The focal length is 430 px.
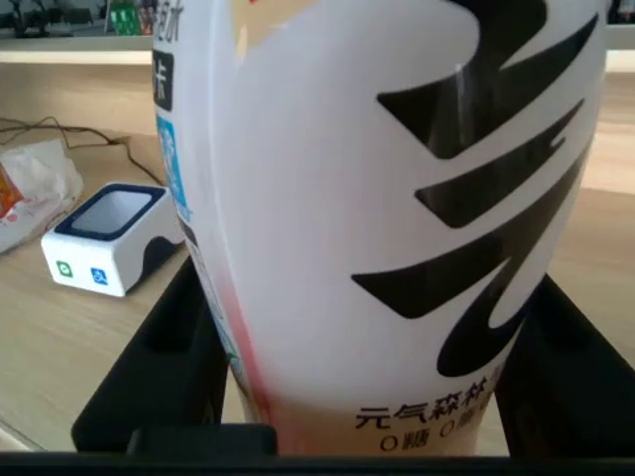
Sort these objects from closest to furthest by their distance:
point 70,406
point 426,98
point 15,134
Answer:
point 426,98 → point 70,406 → point 15,134

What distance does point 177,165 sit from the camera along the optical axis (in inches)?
2.47

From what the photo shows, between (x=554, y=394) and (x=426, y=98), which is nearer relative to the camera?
(x=426, y=98)

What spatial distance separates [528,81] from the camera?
5.4 cm

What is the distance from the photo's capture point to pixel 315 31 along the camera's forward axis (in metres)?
0.048

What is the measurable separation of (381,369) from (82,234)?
413mm

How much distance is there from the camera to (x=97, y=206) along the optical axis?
1.469ft

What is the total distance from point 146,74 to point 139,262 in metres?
0.448

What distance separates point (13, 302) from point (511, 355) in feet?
1.595

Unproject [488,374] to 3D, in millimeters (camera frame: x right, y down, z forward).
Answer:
(32, 26, 80)

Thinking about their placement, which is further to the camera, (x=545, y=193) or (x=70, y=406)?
(x=70, y=406)

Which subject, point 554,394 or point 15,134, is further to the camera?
point 15,134

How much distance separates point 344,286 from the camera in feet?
0.203

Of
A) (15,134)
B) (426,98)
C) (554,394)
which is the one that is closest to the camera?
(426,98)

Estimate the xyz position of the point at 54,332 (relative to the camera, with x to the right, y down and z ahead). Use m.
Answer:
(-0.236, 0.085, 0.386)

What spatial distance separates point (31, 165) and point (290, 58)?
2.324 ft

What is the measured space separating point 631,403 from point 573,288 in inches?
13.13

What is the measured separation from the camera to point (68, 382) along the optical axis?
1.103 ft

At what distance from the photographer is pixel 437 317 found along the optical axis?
67 mm

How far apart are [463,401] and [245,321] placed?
0.145 feet

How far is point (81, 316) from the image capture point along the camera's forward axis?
399 millimetres

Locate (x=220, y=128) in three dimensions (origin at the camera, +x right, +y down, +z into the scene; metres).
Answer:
(-0.012, -0.014, 0.054)

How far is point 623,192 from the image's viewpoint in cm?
45.9
